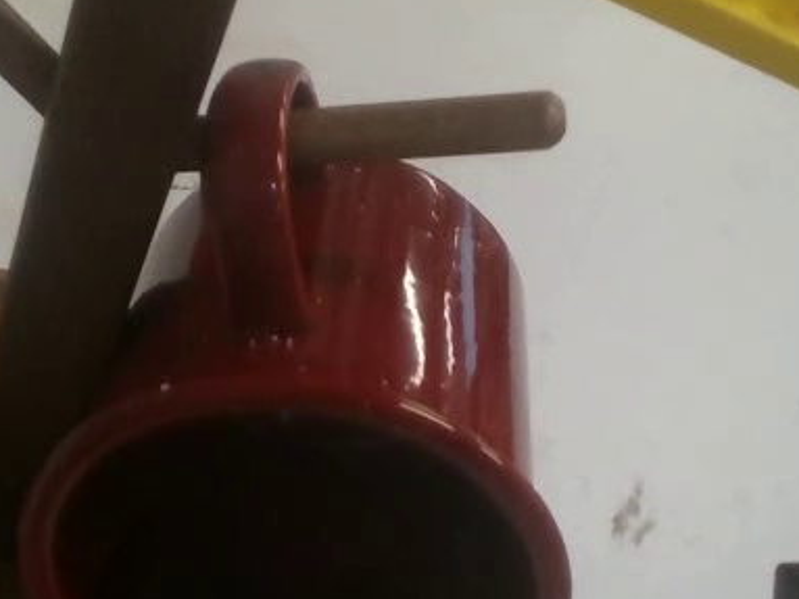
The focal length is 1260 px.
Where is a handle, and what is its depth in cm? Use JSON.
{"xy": [245, 178], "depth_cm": 19.9}
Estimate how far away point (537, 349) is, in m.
0.425
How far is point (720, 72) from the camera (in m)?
0.592
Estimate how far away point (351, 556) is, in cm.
27.7
